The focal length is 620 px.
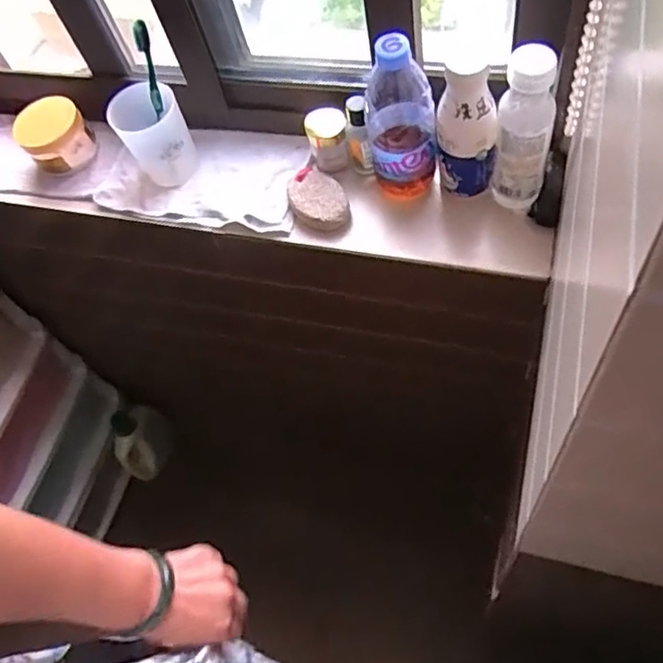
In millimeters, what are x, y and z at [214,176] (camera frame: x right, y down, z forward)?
(-145, -191, 750)

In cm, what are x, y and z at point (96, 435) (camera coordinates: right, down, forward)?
(-50.1, 21.7, 135.7)

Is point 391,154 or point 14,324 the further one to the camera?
point 14,324

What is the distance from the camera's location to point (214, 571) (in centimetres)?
58.6

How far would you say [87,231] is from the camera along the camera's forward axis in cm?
85.0

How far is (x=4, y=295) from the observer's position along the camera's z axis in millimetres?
1067

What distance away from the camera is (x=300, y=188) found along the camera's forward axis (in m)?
0.70

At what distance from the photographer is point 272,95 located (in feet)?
2.35

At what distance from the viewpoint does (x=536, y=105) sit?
0.58 m

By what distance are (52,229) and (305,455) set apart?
946mm

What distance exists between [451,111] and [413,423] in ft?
3.45

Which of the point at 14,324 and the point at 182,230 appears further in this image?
the point at 14,324

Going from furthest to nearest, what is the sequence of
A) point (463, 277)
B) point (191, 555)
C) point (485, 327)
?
1. point (485, 327)
2. point (463, 277)
3. point (191, 555)

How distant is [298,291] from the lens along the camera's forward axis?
2.662ft

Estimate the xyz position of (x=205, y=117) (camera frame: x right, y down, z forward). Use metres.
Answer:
(-0.160, -0.272, 0.767)

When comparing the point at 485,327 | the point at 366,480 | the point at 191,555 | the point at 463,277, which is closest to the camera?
the point at 191,555

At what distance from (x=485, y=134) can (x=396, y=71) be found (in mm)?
111

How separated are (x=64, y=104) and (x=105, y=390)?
28.71 inches

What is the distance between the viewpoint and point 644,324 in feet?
1.70

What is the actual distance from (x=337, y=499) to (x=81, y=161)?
1.11 m

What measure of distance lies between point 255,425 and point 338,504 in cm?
29.0

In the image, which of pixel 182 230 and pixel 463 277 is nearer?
pixel 463 277

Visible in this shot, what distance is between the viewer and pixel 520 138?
57.0 cm
